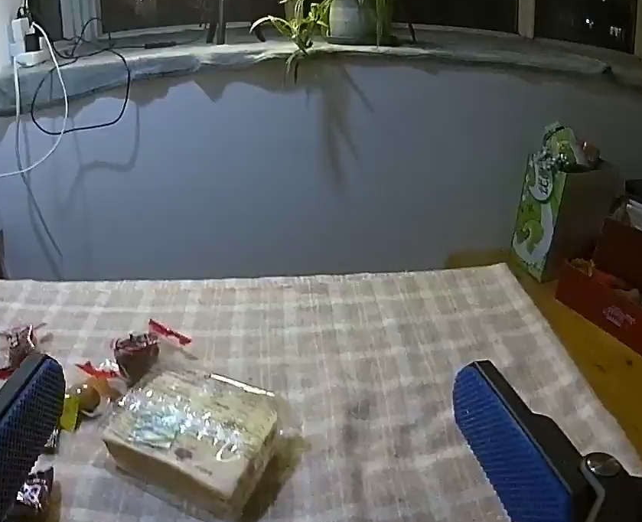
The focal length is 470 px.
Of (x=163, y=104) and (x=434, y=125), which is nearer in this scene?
(x=163, y=104)

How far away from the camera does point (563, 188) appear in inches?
32.77

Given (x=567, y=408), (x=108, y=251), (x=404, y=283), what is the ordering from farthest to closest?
(x=108, y=251) → (x=404, y=283) → (x=567, y=408)

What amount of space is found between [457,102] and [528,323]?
56.0 cm

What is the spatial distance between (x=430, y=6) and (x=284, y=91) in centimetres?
98.7

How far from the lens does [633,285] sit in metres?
0.781

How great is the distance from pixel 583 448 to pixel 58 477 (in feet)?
1.257

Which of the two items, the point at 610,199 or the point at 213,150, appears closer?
the point at 213,150

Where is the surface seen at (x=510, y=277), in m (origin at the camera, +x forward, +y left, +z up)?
(0.507, -0.215, -0.021)

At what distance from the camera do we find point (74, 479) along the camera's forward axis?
27.1cm

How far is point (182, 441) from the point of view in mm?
279

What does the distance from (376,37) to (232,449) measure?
0.750m

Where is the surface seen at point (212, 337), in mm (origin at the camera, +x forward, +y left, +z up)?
(421, 98, -70)

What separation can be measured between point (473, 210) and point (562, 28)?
116.1cm

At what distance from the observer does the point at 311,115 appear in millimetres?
837

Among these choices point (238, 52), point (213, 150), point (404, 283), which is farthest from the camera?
point (213, 150)

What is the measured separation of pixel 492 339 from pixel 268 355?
20.9cm

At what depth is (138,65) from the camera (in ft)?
2.418

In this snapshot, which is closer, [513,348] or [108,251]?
[513,348]

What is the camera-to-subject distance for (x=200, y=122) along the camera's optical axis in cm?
81.2

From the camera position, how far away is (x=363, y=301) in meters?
0.476

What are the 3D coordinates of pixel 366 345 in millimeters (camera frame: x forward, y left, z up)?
(418, -42, -75)

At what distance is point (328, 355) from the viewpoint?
0.405 meters
